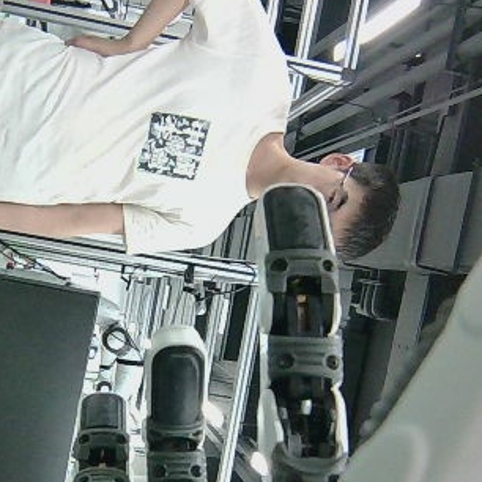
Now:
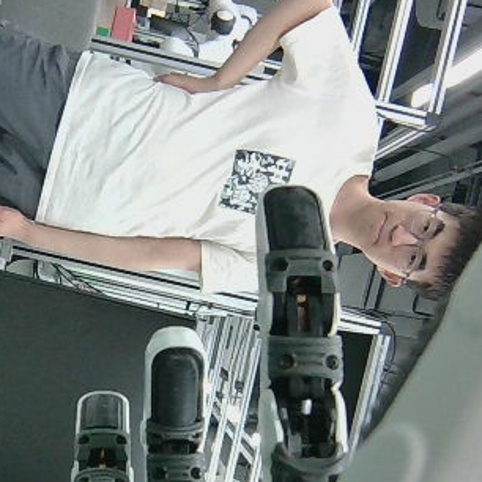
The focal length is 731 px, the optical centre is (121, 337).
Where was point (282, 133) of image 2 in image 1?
[196, 94]
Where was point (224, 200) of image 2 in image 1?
[142, 164]
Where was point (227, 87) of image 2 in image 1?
[140, 48]
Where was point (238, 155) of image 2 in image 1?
[153, 118]
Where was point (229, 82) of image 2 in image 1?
[141, 43]
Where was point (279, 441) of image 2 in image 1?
moved
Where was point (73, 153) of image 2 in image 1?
out of view
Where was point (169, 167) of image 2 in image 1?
[86, 134]
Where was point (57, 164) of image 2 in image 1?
out of view
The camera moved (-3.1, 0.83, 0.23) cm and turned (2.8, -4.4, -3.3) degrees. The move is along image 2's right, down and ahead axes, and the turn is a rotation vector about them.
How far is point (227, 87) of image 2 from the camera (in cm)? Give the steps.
In image 1: (140, 48)
Lens distortion: small
Corrected for the turn = (140, 48) rotated by (-2.8, 4.4, 3.3) degrees = (211, 90)
Shift in x = 211 - 227 = -16 px
Pixels from centre = 211 - 121 = 90 px
Depth = (focal length * move right - pixels from centre * move ahead) / shift = (731 * (-3.1) - 90 * 0.23) / (-16) = (-2266.1 - 20.7) / (-16) = -2286.8 / (-16) = 142.9 cm
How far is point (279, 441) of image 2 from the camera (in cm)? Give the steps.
In image 1: it moved, so can't triangulate
Depth by eye ≈ 18.3 cm
